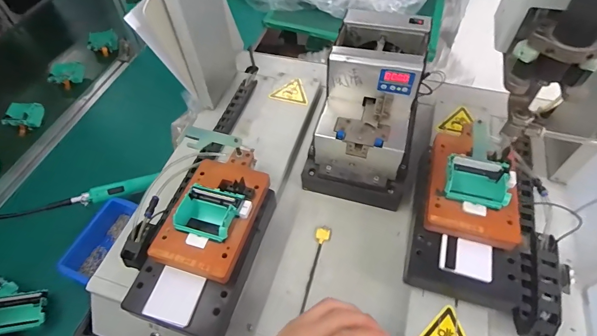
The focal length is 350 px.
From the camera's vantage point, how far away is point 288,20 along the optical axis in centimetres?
109.4

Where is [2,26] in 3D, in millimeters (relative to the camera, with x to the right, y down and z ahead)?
(-910, -434, 1057)

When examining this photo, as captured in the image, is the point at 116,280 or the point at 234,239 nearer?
the point at 234,239

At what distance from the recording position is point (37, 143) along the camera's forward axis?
0.790m

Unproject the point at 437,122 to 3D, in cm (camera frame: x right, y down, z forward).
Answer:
(23.8, -7.8, 60.9)

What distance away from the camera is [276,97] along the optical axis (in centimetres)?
66.2

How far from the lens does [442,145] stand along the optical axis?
0.487 metres

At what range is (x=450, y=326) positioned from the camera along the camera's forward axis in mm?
414

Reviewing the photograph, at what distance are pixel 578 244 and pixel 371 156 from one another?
34.7cm

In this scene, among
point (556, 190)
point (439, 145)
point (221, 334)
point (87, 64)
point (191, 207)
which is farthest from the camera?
point (87, 64)

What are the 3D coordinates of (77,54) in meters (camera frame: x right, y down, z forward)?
(-0.652, -0.335, 1.016)

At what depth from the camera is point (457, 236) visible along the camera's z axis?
0.413 meters

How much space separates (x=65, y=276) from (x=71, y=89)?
54.6cm

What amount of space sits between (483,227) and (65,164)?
2.703 feet

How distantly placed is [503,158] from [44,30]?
1.428m

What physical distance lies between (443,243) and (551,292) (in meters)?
0.123

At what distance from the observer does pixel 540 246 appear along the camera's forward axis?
43.5 centimetres

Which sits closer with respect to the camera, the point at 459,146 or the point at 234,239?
the point at 234,239

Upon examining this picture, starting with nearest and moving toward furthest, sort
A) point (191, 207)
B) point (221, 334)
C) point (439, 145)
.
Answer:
point (221, 334) < point (191, 207) < point (439, 145)

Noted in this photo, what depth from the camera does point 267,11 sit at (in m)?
1.084

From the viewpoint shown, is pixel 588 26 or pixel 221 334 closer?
pixel 588 26

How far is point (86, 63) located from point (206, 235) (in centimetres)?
78.6

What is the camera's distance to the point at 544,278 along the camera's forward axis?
0.404m
